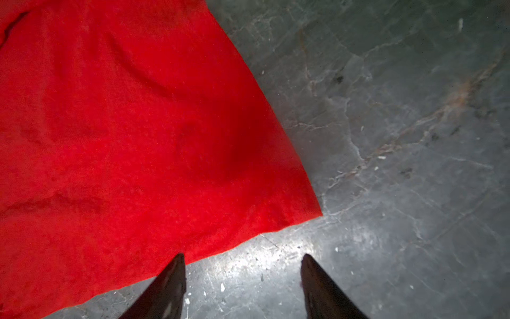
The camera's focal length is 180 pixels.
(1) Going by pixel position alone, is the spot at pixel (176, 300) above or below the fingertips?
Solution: Below.
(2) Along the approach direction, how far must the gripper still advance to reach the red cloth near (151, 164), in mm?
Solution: 66 millimeters.
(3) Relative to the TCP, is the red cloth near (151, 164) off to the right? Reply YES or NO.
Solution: NO.
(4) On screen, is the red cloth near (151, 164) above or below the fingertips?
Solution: Above.
